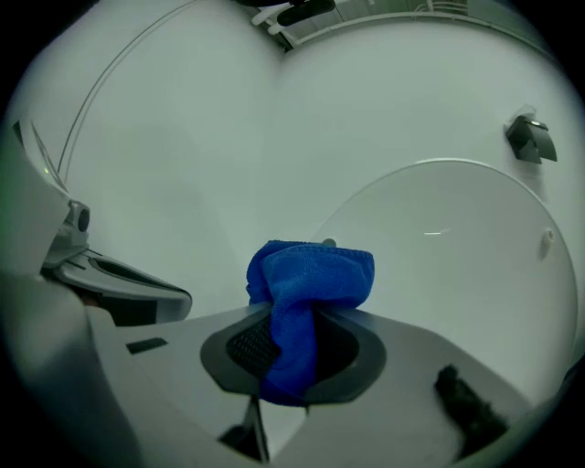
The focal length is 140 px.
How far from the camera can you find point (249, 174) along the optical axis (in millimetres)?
593

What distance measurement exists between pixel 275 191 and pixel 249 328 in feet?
1.778

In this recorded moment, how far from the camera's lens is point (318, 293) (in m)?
0.082

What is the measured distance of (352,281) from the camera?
0.092 metres

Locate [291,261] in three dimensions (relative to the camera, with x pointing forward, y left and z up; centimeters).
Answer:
(9.4, 0.2, -2.0)

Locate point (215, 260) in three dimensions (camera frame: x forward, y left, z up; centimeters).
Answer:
(46.7, 29.6, -10.2)

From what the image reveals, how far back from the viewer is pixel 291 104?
1.906 feet

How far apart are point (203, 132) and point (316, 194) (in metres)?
0.506

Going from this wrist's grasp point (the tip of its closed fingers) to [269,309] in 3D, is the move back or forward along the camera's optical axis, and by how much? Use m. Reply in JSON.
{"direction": "back", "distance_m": 0.022}

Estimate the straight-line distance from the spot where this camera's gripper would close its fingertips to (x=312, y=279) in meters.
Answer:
0.038

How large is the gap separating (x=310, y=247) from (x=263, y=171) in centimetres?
61.6

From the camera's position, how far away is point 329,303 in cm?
8.7

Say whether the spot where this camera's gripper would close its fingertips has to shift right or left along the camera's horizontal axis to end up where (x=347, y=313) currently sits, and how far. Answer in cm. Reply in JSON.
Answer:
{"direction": "right", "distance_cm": 3.9}

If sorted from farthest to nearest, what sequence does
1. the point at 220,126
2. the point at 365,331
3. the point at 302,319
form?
the point at 220,126 > the point at 302,319 > the point at 365,331

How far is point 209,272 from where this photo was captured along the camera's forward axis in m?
0.445

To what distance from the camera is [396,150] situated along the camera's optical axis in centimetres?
32.5

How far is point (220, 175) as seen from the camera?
483mm

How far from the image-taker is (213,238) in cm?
46.4

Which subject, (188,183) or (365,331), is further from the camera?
(188,183)

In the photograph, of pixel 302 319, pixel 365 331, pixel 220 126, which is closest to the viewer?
pixel 365 331

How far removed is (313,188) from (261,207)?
244 mm

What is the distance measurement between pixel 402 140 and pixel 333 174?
0.831 ft

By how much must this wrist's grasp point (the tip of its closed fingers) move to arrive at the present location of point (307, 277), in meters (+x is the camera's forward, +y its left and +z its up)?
(-0.023, -0.015, 0.025)

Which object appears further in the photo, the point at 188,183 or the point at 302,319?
the point at 188,183

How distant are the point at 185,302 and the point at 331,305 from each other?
0.385ft

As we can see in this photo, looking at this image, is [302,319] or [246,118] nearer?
[302,319]

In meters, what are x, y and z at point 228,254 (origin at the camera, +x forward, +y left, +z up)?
(0.513, 0.261, -0.086)
